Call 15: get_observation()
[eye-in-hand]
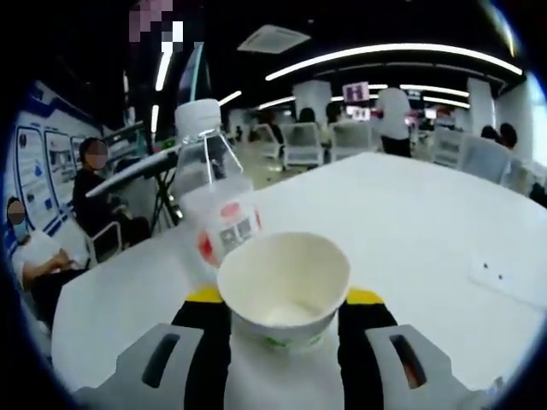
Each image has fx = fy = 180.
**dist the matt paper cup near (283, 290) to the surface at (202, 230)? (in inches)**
2.8 in.

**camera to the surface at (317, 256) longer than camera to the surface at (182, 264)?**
No.

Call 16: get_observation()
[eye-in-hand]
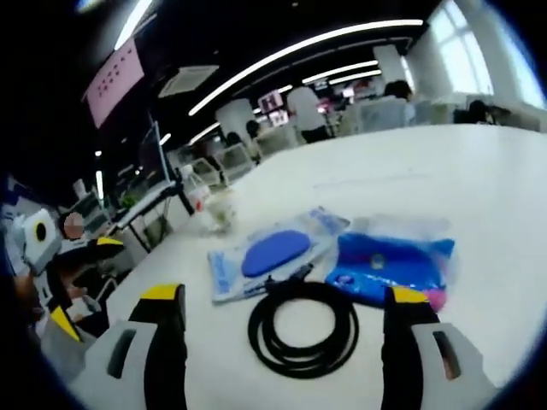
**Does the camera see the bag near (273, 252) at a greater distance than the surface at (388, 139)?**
No.

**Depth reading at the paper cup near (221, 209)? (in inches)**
14.7 in.

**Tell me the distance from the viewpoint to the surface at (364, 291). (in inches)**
5.9 in.

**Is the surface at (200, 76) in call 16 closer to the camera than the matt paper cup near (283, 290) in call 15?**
No.

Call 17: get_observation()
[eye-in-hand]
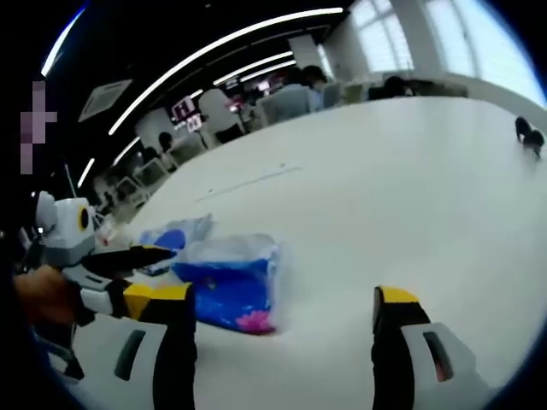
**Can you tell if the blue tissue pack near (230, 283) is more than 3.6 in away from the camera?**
Yes.

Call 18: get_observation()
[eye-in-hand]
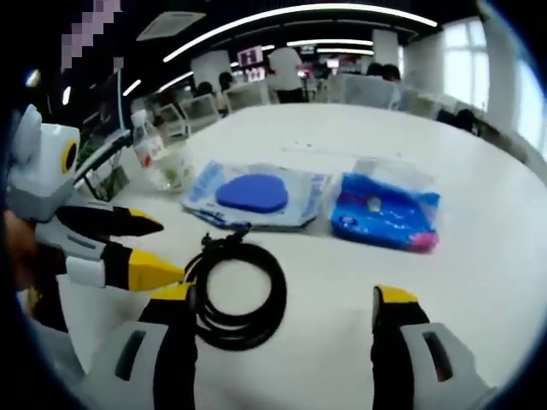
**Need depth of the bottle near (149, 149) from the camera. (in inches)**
10.5 in.

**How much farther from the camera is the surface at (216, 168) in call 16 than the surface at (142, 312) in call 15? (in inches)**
97.6 in.

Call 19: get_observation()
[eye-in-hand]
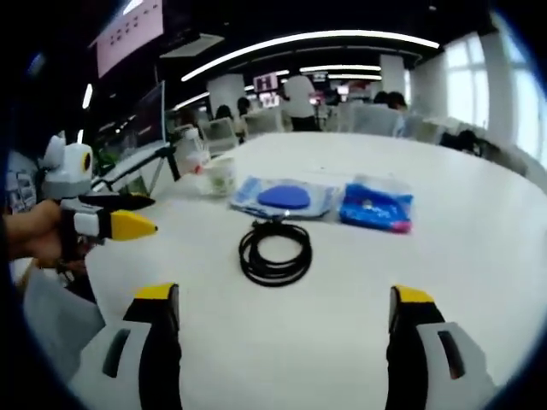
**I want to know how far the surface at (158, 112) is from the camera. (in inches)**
18.3 in.

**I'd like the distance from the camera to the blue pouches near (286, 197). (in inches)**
14.3 in.

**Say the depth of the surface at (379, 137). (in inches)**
32.2 in.

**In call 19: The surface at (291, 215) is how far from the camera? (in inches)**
12.5 in.

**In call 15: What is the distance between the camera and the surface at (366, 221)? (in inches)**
10.3 in.

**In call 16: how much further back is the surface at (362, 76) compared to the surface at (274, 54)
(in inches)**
54.2 in.

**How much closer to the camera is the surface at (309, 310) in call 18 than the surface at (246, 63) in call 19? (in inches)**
142.8 in.

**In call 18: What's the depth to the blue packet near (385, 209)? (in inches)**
7.4 in.

